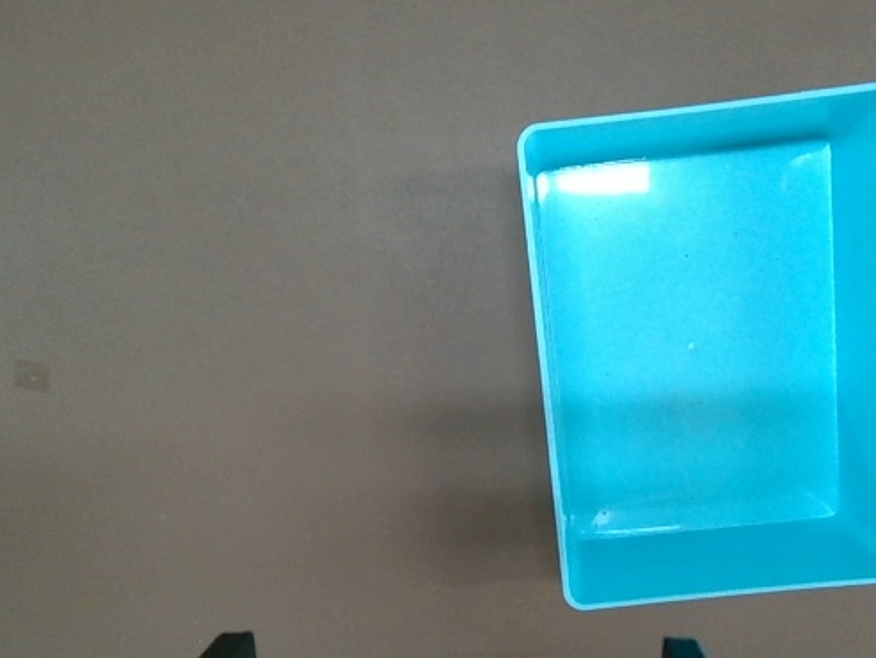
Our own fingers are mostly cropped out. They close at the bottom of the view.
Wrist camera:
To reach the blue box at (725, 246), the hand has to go right.
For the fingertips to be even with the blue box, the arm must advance three hundred seventy-four millimetres.
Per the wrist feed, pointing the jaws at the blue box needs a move up.
